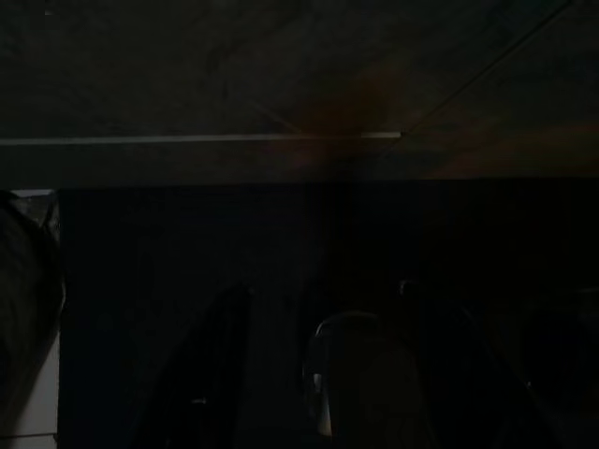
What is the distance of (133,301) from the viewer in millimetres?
629

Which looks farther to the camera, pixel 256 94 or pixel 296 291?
pixel 296 291

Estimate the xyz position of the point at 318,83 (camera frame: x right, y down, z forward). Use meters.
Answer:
(0.006, -0.086, 0.237)

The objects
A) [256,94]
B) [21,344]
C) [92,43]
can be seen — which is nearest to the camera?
[92,43]

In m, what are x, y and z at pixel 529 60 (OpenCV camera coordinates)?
(0.128, -0.095, 0.222)

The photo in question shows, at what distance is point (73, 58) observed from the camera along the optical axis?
0.185 metres

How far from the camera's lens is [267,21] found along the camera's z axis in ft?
0.555

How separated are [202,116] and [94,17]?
0.124 m

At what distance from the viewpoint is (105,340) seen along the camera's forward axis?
24.54 inches

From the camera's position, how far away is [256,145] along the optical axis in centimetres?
36.5

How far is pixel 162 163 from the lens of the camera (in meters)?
0.412

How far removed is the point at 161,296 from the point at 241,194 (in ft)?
0.715

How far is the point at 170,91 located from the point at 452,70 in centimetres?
17.3

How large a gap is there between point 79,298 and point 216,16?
0.616m

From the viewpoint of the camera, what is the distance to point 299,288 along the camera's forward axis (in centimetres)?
63.9

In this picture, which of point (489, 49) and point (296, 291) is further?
point (296, 291)

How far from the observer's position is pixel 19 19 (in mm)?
153

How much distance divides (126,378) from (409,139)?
22.79 inches

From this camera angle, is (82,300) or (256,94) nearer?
(256,94)

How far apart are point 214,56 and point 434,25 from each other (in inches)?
4.33

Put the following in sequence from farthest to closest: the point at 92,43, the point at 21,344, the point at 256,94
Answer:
1. the point at 21,344
2. the point at 256,94
3. the point at 92,43

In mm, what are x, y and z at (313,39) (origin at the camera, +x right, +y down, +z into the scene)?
(2, -90, 187)

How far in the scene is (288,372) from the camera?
626mm
